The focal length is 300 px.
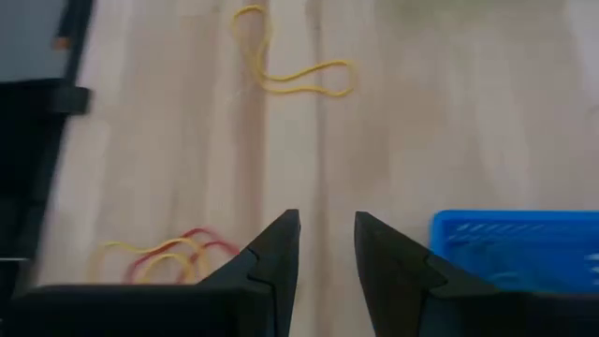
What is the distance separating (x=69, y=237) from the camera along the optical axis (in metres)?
0.24

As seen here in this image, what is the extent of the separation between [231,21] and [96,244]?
0.22m

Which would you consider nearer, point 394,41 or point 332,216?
point 332,216

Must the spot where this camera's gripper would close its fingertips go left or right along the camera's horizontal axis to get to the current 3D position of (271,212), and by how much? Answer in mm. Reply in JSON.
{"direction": "left", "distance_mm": 31}

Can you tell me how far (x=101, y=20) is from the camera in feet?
0.97

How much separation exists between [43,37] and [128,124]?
0.488 ft

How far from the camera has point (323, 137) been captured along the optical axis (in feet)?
0.76

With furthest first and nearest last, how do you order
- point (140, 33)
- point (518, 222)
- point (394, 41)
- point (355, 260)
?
point (140, 33)
point (394, 41)
point (355, 260)
point (518, 222)

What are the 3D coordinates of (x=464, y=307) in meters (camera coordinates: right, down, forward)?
(0.026, 0.022, 0.047)

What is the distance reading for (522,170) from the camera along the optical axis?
8.07 inches

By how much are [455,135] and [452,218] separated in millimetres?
92

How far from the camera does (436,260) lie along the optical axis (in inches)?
2.76

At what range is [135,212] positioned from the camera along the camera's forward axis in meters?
0.24

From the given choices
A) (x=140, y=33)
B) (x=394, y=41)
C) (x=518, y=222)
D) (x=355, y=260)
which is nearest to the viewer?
(x=518, y=222)

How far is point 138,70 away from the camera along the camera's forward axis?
0.27 meters

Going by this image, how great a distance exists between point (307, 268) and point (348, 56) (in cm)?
16.8

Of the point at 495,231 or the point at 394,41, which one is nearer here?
the point at 495,231

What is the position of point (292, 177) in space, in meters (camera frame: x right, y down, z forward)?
(-0.006, 0.006, 0.227)

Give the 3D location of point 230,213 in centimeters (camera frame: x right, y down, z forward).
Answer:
(-5.2, 3.3, 22.6)

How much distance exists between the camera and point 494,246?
187 mm

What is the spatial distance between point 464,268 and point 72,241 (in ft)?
0.94

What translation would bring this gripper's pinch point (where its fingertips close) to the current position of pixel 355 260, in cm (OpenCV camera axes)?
(2.6, 4.3, 9.6)

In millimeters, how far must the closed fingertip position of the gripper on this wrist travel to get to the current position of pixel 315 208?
110

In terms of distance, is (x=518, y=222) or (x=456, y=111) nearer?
(x=518, y=222)

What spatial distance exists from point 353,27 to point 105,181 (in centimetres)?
24.2

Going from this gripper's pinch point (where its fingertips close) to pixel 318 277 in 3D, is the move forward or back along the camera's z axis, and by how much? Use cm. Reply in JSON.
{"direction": "forward", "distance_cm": 9.6}

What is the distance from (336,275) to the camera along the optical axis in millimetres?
204
